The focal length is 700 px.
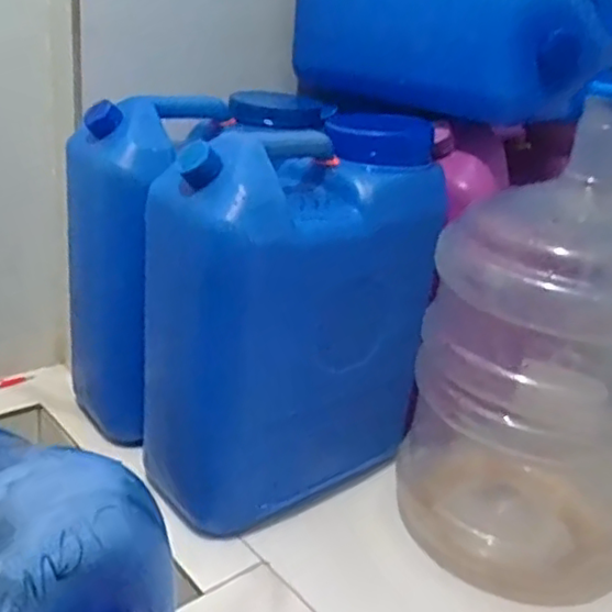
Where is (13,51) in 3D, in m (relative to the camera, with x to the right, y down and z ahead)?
(-0.356, -0.310, 0.838)

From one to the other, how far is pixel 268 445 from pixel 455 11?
51.3cm

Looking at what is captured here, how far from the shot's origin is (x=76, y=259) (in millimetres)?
826

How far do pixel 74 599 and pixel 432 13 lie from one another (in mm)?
698

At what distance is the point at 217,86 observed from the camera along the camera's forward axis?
963 mm

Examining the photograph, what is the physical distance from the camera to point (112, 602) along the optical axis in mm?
420

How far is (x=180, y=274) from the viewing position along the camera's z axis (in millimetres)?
654

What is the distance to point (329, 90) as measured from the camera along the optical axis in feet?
3.117

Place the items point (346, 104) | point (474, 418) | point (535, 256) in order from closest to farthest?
1. point (535, 256)
2. point (474, 418)
3. point (346, 104)

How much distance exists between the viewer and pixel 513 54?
2.370ft

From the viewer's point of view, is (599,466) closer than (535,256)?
No

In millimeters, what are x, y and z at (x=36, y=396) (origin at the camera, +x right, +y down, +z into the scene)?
(-370, 124, 949)

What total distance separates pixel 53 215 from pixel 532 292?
2.123 feet

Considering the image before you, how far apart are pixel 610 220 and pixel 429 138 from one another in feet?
0.697

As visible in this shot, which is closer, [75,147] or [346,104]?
[75,147]

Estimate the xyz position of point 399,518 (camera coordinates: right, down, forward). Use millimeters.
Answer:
(107, 243, 803)

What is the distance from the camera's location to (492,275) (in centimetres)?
62.3

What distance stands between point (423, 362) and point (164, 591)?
0.354 meters

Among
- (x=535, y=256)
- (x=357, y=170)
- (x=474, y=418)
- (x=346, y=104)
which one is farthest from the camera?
(x=346, y=104)

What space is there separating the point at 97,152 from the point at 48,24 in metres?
0.211

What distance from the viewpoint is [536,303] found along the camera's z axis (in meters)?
0.616

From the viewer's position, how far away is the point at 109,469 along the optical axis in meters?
0.459
